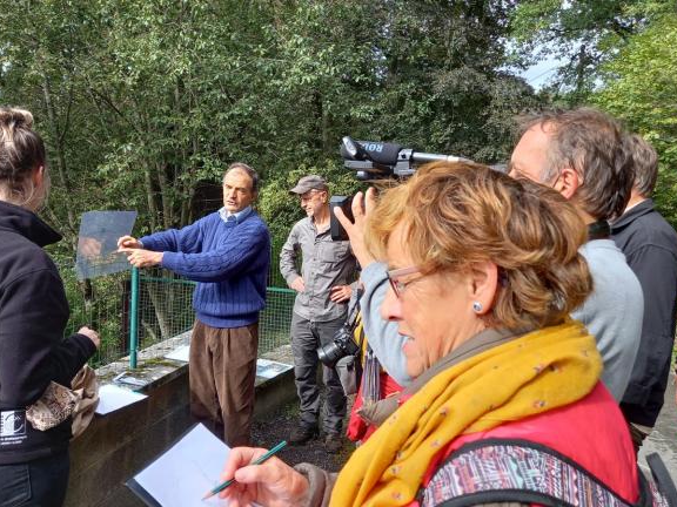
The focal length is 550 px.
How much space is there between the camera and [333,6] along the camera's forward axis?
11.0 metres

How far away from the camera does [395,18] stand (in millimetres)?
12391

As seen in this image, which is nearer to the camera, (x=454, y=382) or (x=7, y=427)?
(x=454, y=382)

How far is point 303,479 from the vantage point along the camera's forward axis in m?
1.28

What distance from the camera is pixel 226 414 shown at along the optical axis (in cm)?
352

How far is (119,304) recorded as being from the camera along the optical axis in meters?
3.96

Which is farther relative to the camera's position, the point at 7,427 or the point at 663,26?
the point at 663,26

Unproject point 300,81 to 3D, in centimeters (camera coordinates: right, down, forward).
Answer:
(-68, -303, 960)

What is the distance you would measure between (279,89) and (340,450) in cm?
766

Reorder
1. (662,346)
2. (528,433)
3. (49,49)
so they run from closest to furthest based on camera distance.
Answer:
(528,433) < (662,346) < (49,49)

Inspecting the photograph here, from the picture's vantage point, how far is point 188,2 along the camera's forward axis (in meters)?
9.67

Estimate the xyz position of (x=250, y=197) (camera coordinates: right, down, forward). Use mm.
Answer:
(-580, -369, 3592)

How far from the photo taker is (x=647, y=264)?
6.84ft

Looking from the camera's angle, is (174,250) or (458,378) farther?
(174,250)

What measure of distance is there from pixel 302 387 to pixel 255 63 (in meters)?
7.25

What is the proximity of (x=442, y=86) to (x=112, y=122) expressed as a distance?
23.6 feet

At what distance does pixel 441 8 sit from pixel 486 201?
546 inches

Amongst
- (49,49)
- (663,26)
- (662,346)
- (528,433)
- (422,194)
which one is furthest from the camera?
(663,26)

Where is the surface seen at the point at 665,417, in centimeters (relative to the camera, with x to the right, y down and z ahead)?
(313, 157, 540)

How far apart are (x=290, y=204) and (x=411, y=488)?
386 inches

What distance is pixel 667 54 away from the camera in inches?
374

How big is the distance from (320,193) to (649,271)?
2937 mm

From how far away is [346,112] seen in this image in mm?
11167
